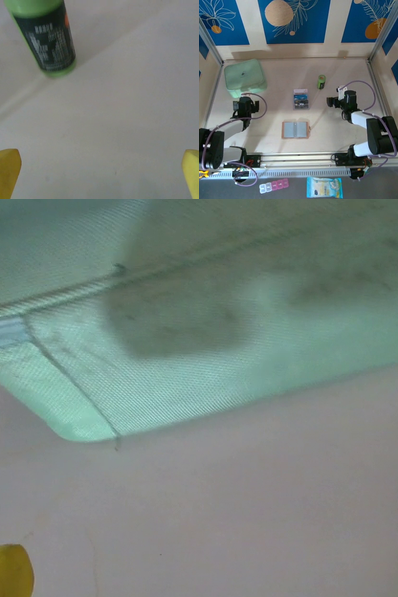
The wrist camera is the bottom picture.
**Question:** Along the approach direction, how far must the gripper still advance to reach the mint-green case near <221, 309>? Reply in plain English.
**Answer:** Depth-wise, along the approach, the mint-green case near <221, 309> lies in front of the fingers by 72 millimeters.

